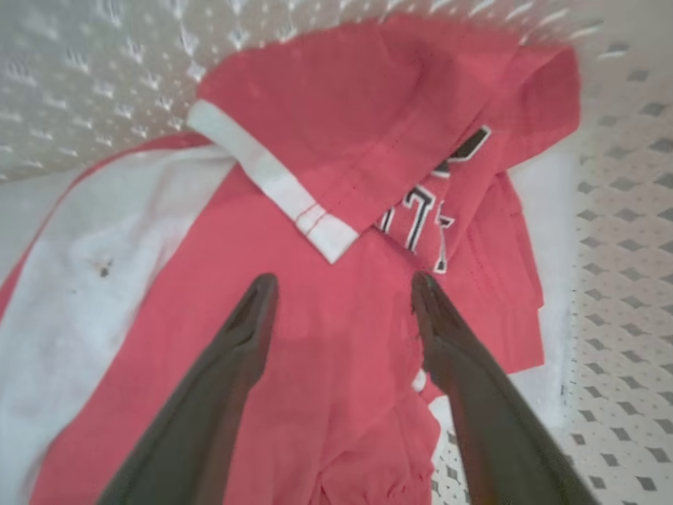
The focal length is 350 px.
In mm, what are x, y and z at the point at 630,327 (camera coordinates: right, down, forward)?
(128, 33, 140)

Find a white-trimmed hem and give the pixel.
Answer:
(273,182)

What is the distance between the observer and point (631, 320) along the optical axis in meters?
0.14

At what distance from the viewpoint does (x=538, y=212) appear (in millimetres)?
152

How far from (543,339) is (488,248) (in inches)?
2.83

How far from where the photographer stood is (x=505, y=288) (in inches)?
5.94

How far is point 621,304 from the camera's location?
0.14 m

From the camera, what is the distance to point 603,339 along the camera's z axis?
6.02 inches

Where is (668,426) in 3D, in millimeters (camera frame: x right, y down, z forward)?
(140, 74, 133)

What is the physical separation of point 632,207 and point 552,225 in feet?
0.11

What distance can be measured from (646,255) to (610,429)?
0.295ft

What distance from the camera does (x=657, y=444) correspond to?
13.8 cm

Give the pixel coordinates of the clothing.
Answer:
(329, 365)

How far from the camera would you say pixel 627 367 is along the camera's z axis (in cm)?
14.6

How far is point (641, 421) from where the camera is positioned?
5.63 inches

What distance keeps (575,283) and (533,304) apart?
2.2 cm
